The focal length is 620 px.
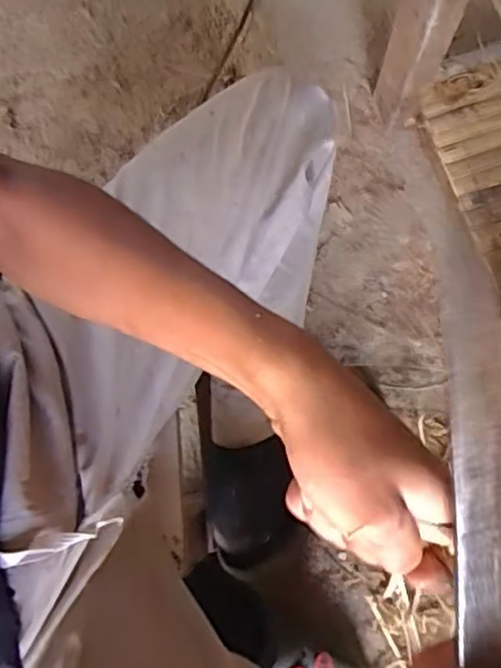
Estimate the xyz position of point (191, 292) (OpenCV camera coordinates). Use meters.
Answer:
(-0.030, -0.024, 0.330)

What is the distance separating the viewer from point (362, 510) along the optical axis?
288 millimetres

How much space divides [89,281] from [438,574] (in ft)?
0.777

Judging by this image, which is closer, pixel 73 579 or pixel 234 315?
pixel 234 315

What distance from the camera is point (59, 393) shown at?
48.0cm

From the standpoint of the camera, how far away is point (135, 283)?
34.1 centimetres

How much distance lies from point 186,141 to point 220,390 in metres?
0.251

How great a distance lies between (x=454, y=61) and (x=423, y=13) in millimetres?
211

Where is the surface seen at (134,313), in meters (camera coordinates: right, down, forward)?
(-0.063, -0.014, 0.352)

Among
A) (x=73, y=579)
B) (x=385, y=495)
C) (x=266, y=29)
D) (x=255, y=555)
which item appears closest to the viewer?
(x=385, y=495)

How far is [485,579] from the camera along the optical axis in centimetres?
30.2

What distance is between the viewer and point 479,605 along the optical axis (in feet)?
1.002

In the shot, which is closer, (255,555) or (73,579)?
(73,579)

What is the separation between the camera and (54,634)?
0.487 meters

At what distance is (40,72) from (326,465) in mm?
854

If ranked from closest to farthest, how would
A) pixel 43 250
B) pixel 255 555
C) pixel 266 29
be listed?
1. pixel 43 250
2. pixel 255 555
3. pixel 266 29

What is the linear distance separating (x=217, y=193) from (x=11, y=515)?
309 mm

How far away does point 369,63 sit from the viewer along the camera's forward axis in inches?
32.81

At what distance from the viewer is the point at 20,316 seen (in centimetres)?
50.9

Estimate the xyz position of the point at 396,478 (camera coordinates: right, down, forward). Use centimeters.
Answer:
(6.6, 6.1, 29.1)

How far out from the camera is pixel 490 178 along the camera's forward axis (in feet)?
2.437

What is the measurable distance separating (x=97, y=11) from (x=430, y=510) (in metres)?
0.911

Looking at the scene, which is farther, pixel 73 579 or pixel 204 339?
pixel 73 579
